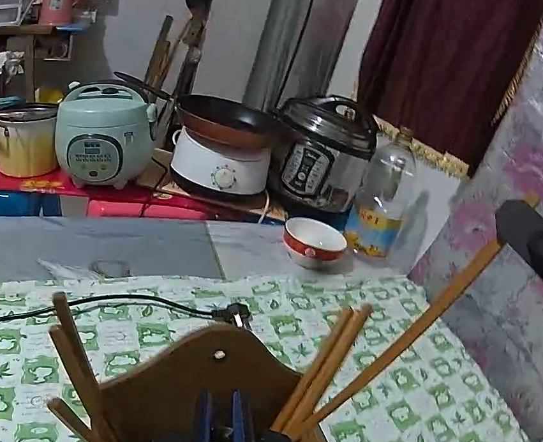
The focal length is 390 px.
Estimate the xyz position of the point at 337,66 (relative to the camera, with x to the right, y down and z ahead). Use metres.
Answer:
(0.235, -0.536, 1.269)

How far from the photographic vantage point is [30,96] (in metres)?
1.566

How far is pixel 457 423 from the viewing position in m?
0.443

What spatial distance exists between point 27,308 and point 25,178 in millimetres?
464

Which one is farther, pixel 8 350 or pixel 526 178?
pixel 526 178

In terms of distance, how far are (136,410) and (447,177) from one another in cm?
81.5

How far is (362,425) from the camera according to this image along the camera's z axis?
404mm

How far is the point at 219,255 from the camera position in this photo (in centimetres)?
68.5

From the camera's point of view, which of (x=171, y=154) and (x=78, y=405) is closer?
(x=78, y=405)

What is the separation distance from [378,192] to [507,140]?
11.46 inches

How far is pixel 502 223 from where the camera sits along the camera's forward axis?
0.142 metres

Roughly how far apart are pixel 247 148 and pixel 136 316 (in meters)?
0.462

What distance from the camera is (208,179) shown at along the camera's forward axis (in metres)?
0.825

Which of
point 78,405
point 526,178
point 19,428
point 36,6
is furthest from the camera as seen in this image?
point 36,6

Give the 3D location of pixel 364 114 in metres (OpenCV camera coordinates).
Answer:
(0.232, -0.271, 0.942)

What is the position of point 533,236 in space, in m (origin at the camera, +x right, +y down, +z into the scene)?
(0.103, 0.000, 0.129)

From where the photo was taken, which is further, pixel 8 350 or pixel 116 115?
pixel 116 115

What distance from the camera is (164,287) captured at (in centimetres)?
54.4

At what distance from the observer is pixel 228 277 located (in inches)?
24.61

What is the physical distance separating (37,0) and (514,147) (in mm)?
2026

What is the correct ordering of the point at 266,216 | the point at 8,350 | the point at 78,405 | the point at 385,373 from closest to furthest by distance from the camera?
the point at 78,405
the point at 8,350
the point at 385,373
the point at 266,216

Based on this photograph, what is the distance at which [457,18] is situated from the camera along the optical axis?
0.770 meters

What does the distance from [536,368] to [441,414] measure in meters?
0.230
